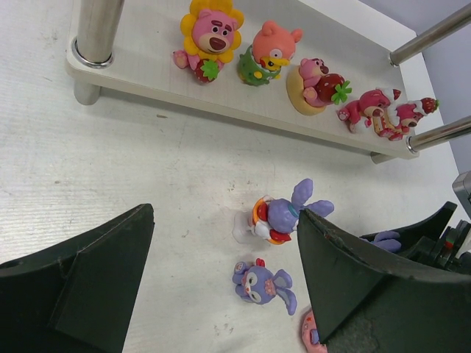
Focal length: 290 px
If the lilac bunny seen at 283,212 is the target, is a leftward correction in the camera view the wrong move? Answer: Yes
In the camera's image, would moving the green flower seen at 342,90 straight to the left head it toward the shelf leg seen at 100,15? Answer: Yes
Would it be incorrect to say the shelf leg seen at 100,15 sits farther from the lens than the lilac bunny seen at 283,212? Answer: Yes
If the lilac bunny seen at 283,212 and the shelf leg seen at 100,15 traded places, would the shelf leg seen at 100,15 then be on the right or left of the lilac bunny seen at 283,212 in the photo? Answer: Right
If the shelf leg seen at 100,15 and the green flower seen at 342,90 swapped places, would the shelf leg seen at 100,15 look smaller to the camera afterward? Answer: Yes
